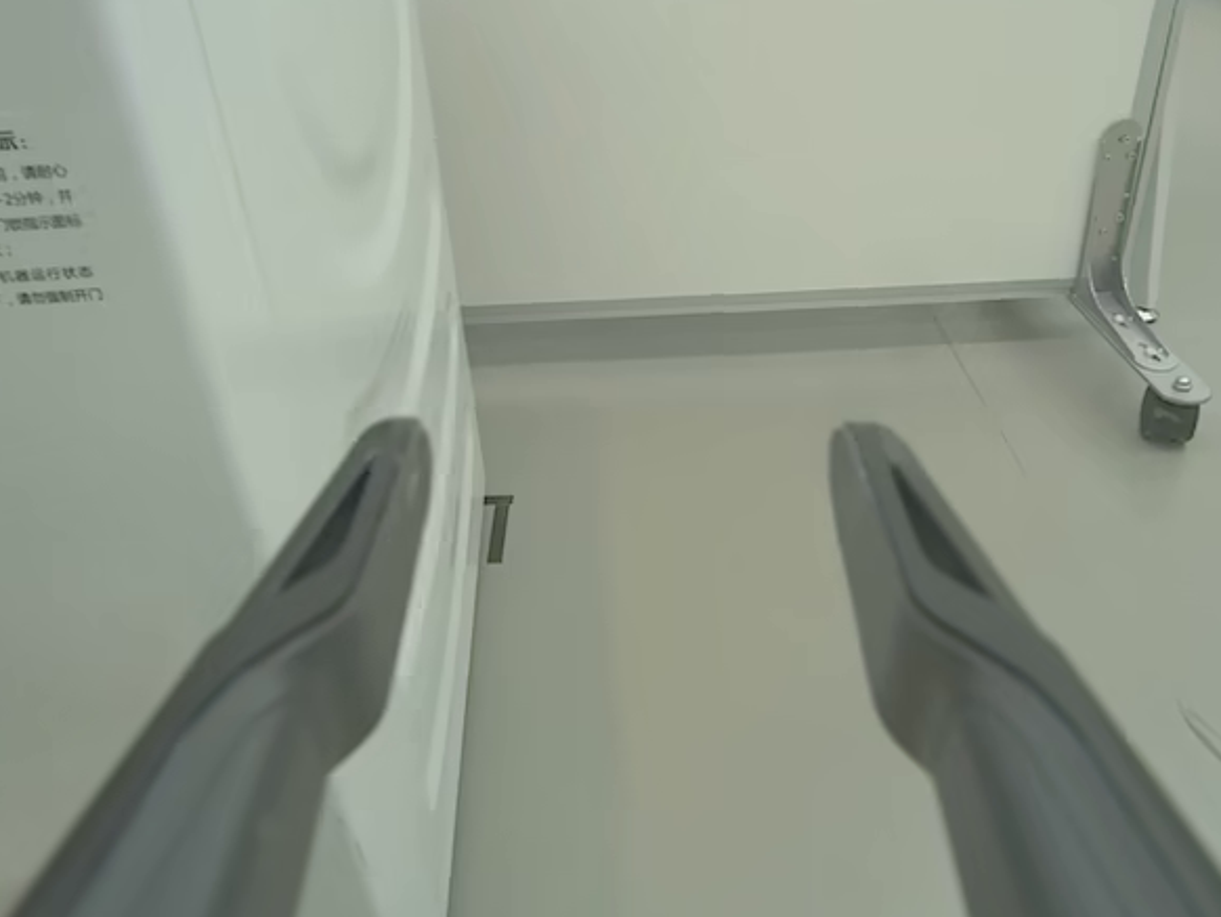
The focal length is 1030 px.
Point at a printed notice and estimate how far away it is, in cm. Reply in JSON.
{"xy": [15, 206], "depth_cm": 24.4}
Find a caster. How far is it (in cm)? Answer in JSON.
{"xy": [1163, 416], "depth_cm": 90.1}
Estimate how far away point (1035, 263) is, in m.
1.020
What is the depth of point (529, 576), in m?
0.804
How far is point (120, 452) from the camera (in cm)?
28.5
